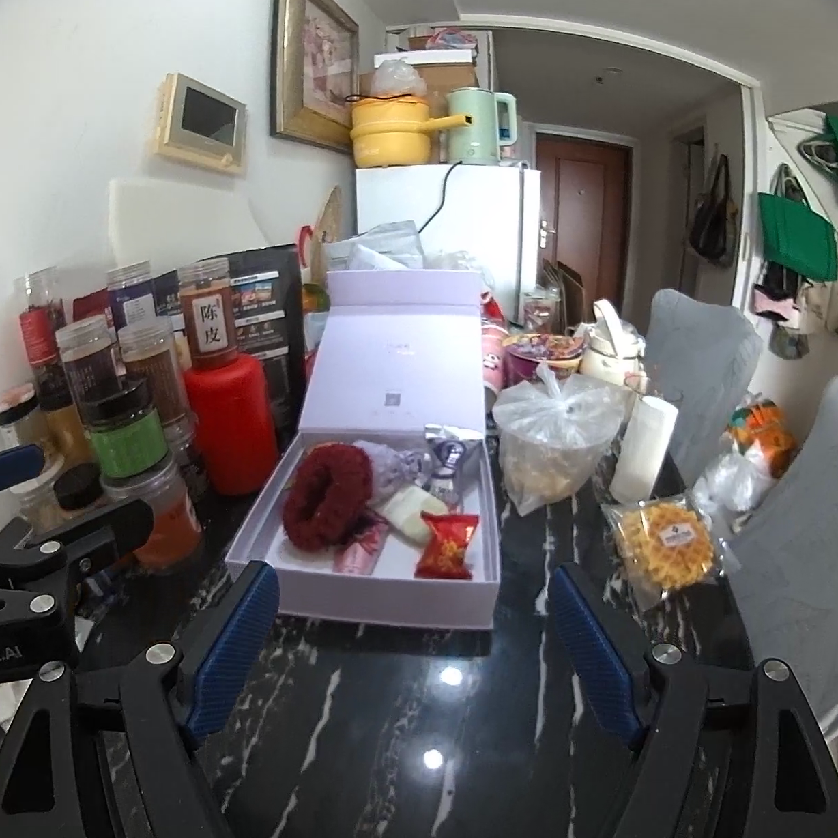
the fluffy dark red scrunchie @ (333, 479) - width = 7.1 centimeters.
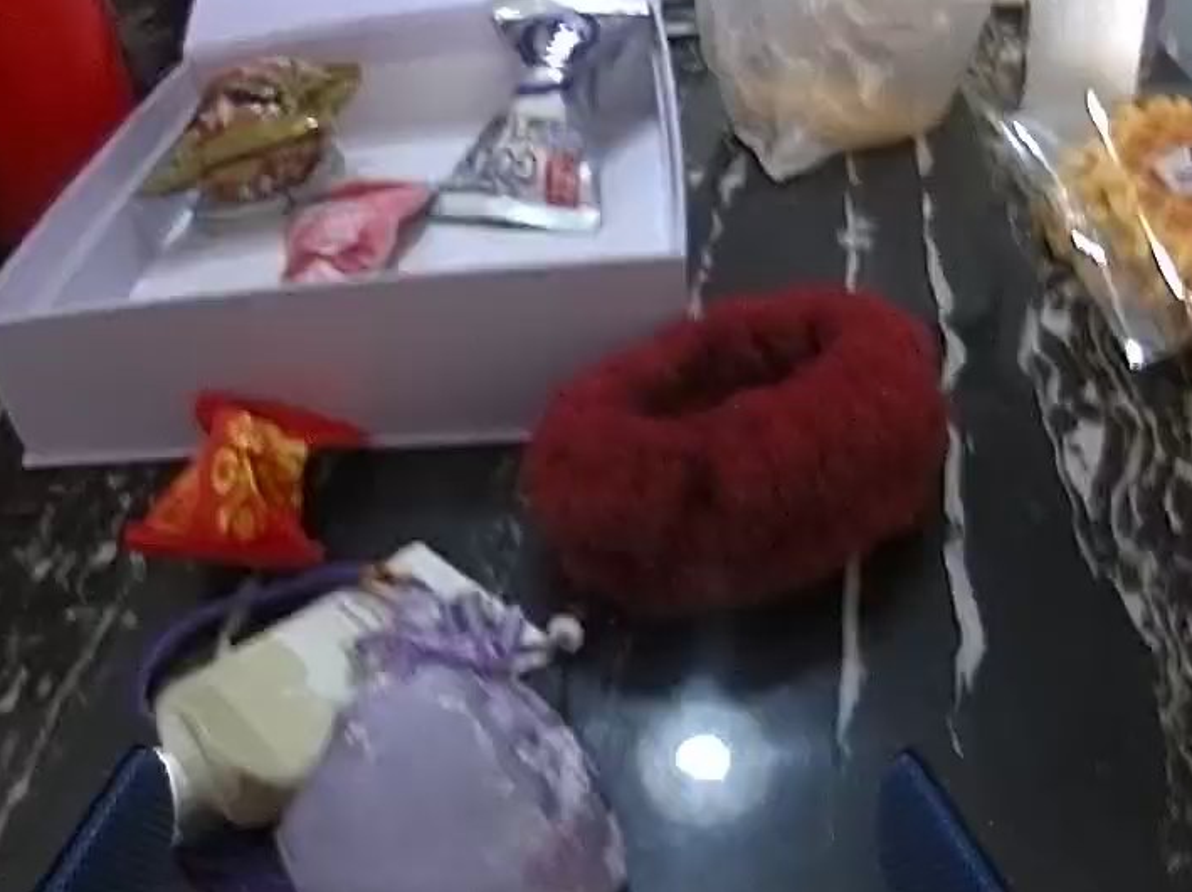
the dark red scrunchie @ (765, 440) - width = 7.2 centimeters.
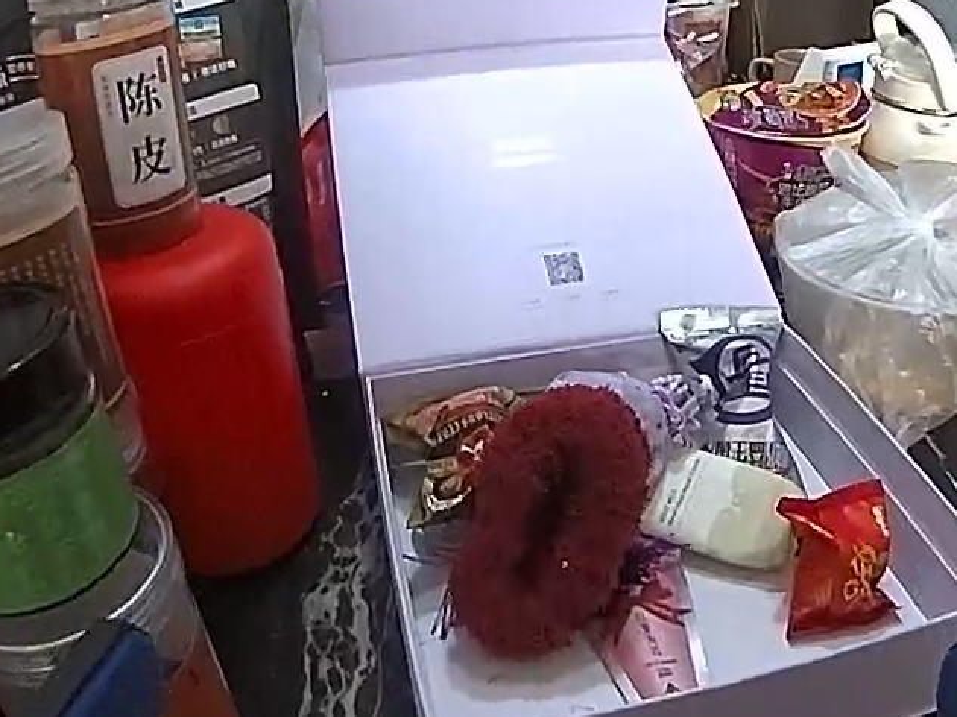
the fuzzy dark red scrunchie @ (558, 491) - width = 6.3 centimeters.
